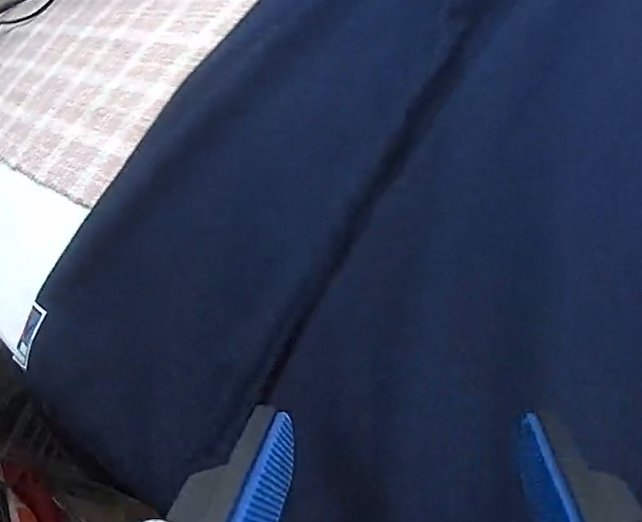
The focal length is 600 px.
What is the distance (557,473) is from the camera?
0.09 m

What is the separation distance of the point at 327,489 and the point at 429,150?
4.61 inches

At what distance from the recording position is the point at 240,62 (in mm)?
267

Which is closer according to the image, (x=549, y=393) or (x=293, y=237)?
(x=549, y=393)

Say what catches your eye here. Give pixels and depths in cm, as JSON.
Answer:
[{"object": "long navy blue folded garment", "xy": [499, 85], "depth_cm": 20.1}]

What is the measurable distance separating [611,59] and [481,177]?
0.07 metres

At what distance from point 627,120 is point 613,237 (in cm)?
4.6

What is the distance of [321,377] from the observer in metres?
0.18

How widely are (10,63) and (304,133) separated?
359mm

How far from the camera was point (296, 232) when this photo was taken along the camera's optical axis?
0.684 ft

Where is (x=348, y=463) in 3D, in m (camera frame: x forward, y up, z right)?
(0.162, -0.058, 0.007)

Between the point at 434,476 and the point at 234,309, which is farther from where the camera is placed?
the point at 234,309

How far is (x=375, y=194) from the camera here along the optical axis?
0.673ft

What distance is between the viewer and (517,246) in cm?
17.0

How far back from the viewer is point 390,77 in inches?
8.91

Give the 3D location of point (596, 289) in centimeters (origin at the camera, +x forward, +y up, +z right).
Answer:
(15.3, -0.8, 7.7)

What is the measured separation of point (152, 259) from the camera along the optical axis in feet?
0.76

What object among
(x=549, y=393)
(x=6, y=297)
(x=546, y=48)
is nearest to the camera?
(x=549, y=393)
